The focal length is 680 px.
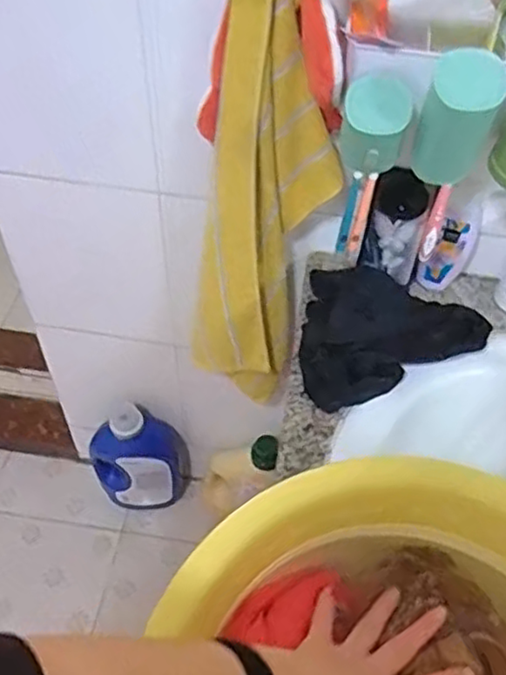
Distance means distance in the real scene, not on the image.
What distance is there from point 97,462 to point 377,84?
994 mm

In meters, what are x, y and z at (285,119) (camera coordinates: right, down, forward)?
(0.036, -0.240, 0.741)

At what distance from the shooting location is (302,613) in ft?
1.77

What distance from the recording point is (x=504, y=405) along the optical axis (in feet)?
2.67

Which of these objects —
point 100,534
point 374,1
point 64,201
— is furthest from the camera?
point 100,534

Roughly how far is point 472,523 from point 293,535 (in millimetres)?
143

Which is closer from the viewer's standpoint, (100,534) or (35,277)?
(35,277)

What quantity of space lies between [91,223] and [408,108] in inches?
22.41

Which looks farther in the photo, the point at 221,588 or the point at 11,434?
the point at 11,434

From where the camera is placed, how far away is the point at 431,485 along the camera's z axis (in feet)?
1.79

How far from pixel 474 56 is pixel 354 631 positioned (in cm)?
47.0

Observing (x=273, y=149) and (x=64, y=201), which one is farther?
(x=64, y=201)

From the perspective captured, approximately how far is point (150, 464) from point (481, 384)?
74.9cm

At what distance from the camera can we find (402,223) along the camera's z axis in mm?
854

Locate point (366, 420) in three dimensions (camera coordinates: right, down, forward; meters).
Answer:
(0.130, 0.094, 0.780)

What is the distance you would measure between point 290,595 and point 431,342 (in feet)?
1.19

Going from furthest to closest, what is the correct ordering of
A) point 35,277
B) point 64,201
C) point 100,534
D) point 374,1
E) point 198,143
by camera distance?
point 100,534
point 35,277
point 64,201
point 198,143
point 374,1

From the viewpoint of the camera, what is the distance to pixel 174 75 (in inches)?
31.57

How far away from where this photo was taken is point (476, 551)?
1.802ft

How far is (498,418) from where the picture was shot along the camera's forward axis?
81.8cm

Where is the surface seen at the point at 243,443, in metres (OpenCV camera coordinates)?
(-0.019, 0.216, 1.398)

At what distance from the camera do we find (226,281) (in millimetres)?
938

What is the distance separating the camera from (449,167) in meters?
0.66
